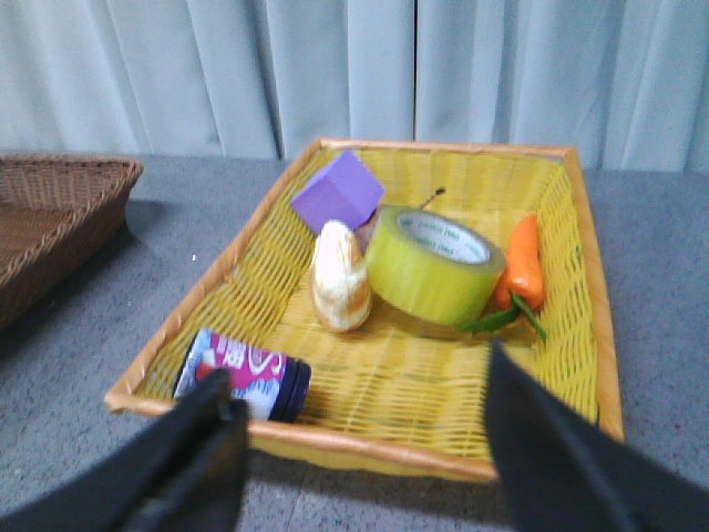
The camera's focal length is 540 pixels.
Looking at this frame, how far are the fingertips from the carrot at x=523, y=277?
35.1 cm.
The tape at x=432, y=266: still ahead of the fingertips after they advance 50 cm in the direction they face? True or false?
False.
Is the tape at x=432, y=266 positioned to the left or right of the gripper in this frame?
Right.
Quick one: fingertip distance to the purple block at x=343, y=193?
40.3 cm.
